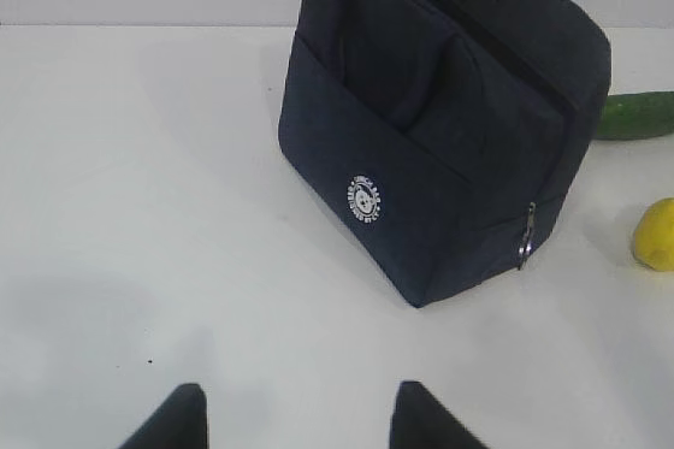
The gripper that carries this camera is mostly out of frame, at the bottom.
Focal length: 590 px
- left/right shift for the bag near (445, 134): right 9.0 cm
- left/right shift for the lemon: right 27.9 cm
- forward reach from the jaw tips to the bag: 26.3 cm
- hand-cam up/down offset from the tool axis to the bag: up 2.4 cm
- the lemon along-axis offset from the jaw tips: 34.6 cm
